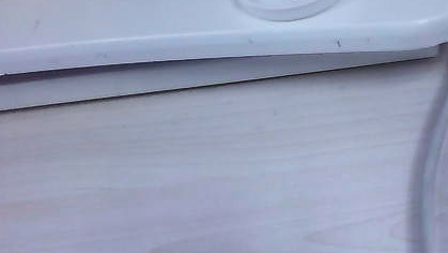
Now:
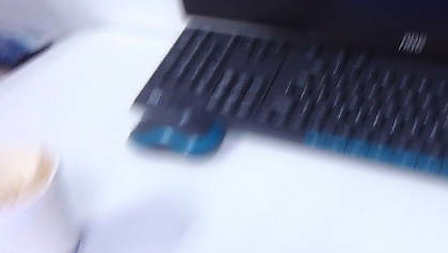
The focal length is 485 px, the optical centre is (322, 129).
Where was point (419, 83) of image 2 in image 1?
out of view
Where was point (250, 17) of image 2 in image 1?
out of view
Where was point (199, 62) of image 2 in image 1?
out of view
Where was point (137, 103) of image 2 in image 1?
out of view
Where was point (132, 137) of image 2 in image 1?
out of view
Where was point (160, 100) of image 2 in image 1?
out of view
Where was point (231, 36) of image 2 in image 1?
out of view
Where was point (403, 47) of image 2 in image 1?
out of view
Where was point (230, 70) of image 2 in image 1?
out of view
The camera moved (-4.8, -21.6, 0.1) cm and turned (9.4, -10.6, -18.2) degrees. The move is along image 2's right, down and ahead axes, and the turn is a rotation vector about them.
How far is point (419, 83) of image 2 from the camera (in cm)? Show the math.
Match in image 1: out of view, so can't triangulate
Depth by eye ≈ 50.3 cm
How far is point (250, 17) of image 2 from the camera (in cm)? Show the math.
Match in image 1: out of view, so can't triangulate
Depth by eye ≈ 54.7 cm
